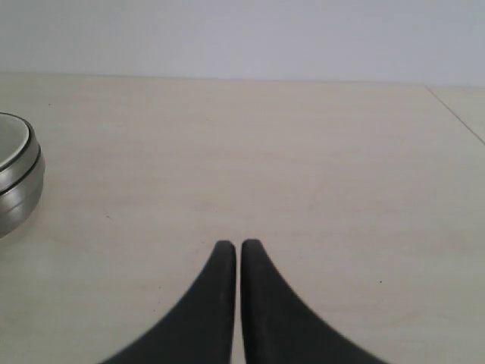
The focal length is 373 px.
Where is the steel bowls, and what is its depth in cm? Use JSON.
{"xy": [19, 190], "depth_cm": 31.6}
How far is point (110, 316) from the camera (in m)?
0.278
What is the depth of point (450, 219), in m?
0.387
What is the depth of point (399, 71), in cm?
66.1
